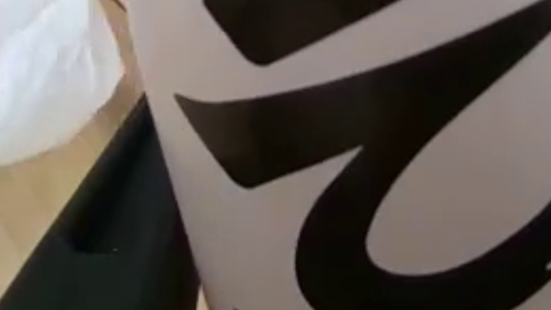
(1) Determine whether the white bottle @ (444, 74) is located at a distance greater than 3.6 cm from the camera. Write 1 for yes and 0 for no.
Solution: 1
(2) What's the distance from my viewpoint to the point at (478, 85)? Measure in cm. Digits only.
Solution: 6.0
(3) Tell me the distance between the camera and the point at (100, 249). Measure in cm. Digits only.
Solution: 8.6
